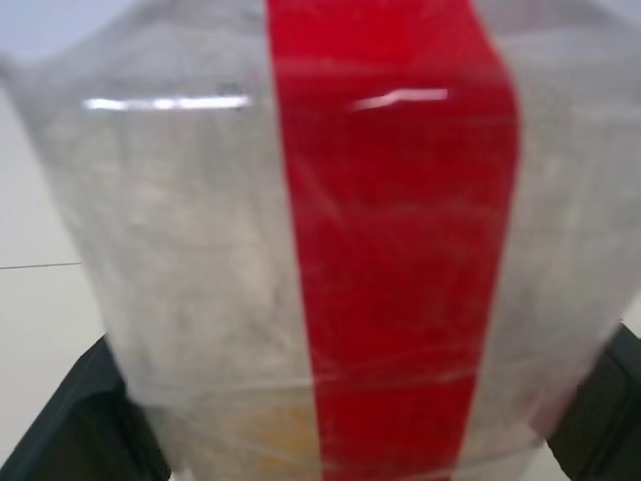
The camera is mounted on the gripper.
Query: Estimate how far the spot at (114, 391) lies from the spot at (587, 452) in the physical scene. In millimeters, please. Number only.
Result: 82
Query: what depth is the spot at (615, 437) at
In millimeters, please. Number only.
Result: 64
Query: distance the spot at (598, 450) and the spot at (615, 437)
In millimeters, please. Number only.
Result: 5
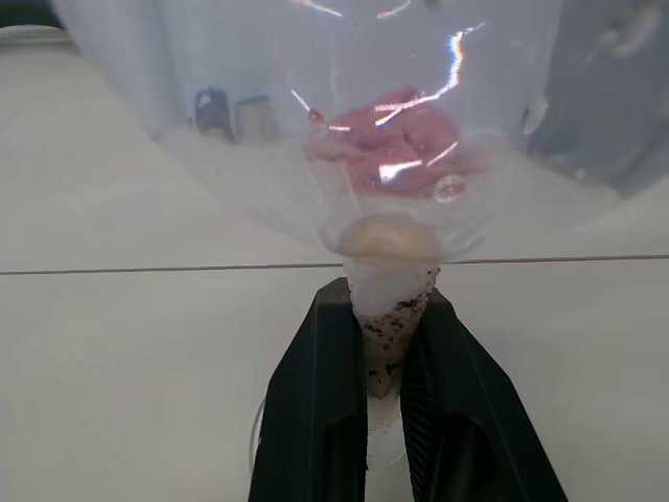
Query: Estimate how far the spot at (275, 407) lies from the spot at (419, 472) in the physical scene. In millimeters, please. Number only.
Result: 28
Query: what depth is the spot at (370, 333) at
In millimeters, please. Number only.
Result: 71
Query: distance the spot at (354, 275) and the spot at (351, 324)
In millimeters, please. Number only.
Result: 11
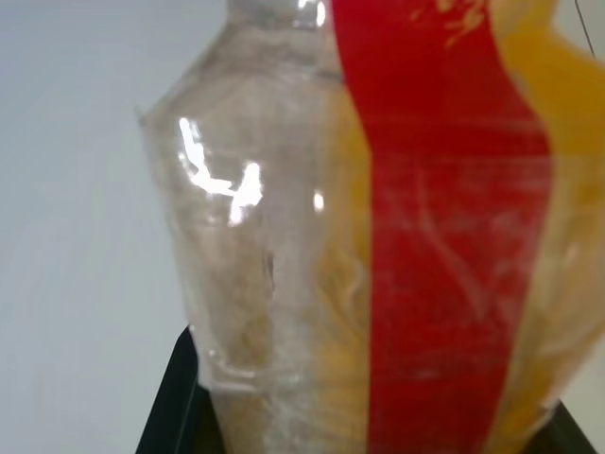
Query: what depth is the spot at (183, 348) at
In millimeters, please. Number only.
Result: 68
